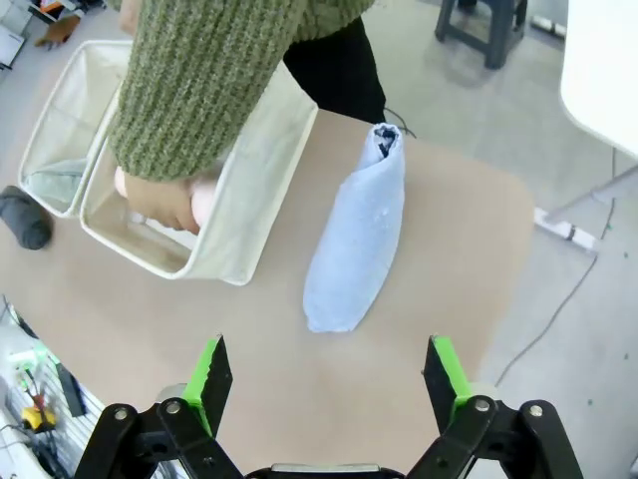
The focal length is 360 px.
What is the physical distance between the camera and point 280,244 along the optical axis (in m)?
0.48

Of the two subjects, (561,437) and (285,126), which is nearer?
(561,437)

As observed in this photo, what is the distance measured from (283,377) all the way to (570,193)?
52.73 inches

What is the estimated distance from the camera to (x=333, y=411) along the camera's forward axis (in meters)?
0.44

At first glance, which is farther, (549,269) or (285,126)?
(549,269)

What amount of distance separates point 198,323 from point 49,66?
3.01 m

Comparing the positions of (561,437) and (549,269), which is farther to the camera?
(549,269)

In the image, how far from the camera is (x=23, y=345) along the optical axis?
734 mm

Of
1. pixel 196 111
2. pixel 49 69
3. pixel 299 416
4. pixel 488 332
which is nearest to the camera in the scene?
pixel 196 111

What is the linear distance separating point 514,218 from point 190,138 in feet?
1.25

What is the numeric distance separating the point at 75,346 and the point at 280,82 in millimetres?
593

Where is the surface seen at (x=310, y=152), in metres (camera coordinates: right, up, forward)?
(-0.012, 0.132, 0.484)

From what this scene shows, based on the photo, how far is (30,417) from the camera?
2.239 feet

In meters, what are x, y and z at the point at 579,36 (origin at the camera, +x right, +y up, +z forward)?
(0.436, 0.356, 0.416)

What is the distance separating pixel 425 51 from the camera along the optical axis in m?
1.39

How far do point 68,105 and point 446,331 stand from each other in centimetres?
71.4

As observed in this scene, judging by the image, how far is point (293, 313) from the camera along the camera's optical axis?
0.47 m

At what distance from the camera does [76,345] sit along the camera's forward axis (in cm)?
56.2

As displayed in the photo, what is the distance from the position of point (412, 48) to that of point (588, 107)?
1.21 metres

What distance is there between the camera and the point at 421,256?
435mm

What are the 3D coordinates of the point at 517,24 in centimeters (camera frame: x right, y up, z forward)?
(83.4, 94.3, 115.2)

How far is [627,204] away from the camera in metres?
1.11

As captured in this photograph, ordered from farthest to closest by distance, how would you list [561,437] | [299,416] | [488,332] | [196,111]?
[299,416], [488,332], [196,111], [561,437]
